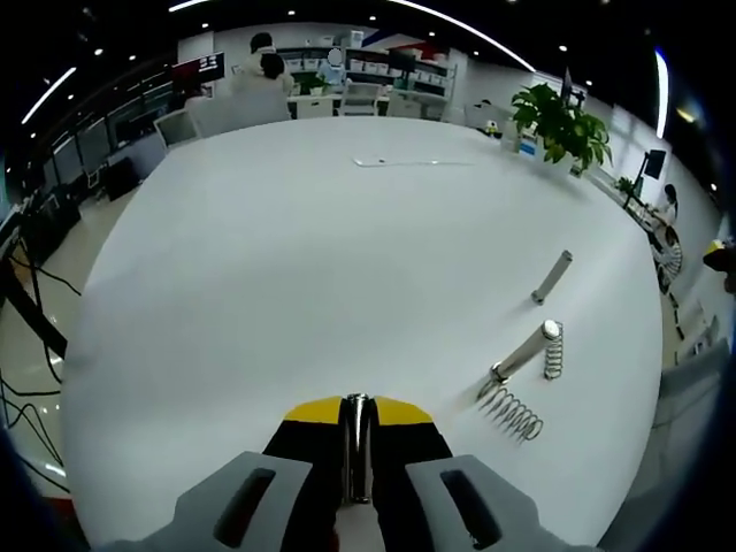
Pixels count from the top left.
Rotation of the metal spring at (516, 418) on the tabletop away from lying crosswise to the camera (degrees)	44 deg
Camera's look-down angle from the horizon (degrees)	45 deg
